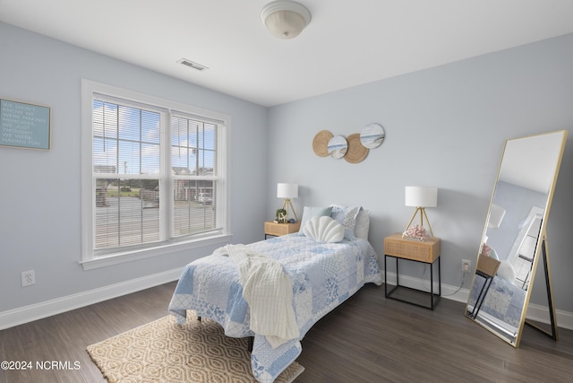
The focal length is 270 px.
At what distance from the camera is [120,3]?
6.48 ft

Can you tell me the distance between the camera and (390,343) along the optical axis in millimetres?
2109

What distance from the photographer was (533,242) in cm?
216

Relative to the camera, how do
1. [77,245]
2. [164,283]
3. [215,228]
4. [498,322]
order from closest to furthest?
[498,322] → [77,245] → [164,283] → [215,228]

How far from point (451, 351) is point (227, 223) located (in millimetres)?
3070

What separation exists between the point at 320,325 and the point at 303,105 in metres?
3.13

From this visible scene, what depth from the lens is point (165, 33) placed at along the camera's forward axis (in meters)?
2.37

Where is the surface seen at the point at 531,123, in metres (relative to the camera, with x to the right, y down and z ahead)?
(2.33, -0.65, 2.52)

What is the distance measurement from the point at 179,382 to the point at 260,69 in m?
3.02

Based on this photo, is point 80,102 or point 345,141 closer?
point 80,102

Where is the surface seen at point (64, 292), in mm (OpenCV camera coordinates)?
(-2176, 993, 2605)

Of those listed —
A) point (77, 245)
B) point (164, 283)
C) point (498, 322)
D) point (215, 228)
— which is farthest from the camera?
point (215, 228)

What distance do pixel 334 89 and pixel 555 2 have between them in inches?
87.6

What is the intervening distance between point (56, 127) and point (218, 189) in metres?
2.00

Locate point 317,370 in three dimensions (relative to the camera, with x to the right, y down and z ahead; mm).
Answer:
(210, 1216, 1802)

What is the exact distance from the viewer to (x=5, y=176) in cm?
229

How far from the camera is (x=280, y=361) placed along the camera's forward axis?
1703mm

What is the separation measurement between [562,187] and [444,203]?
94 centimetres

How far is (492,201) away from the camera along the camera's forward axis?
2609 mm

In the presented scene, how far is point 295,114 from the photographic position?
4293 mm

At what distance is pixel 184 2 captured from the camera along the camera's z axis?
6.44 feet

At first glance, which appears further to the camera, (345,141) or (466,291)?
(345,141)
